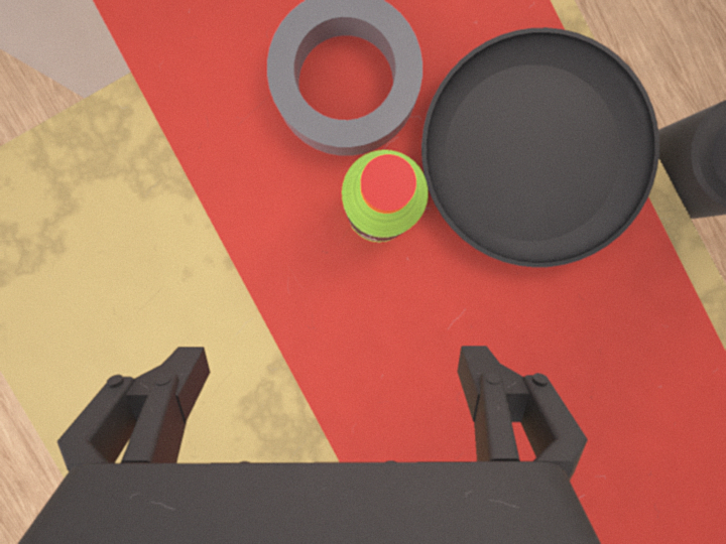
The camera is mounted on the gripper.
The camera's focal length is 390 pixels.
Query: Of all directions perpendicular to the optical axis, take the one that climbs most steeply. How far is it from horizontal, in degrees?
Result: 2
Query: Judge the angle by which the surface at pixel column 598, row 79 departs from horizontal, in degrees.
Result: 24
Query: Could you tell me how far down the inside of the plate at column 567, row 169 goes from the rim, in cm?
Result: 1.4
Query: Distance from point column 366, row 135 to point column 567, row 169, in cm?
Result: 16.3
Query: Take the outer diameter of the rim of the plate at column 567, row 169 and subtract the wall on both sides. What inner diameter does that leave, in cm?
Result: 17.5
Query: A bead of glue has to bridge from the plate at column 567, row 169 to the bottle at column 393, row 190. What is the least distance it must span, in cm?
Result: 1.2
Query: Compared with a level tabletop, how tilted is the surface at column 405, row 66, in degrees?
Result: 0
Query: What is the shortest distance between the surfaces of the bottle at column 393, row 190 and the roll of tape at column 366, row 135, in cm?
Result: 2.0
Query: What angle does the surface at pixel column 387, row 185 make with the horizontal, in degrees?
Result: 0
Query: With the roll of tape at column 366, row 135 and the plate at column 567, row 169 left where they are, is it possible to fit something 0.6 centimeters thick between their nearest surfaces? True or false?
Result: True.
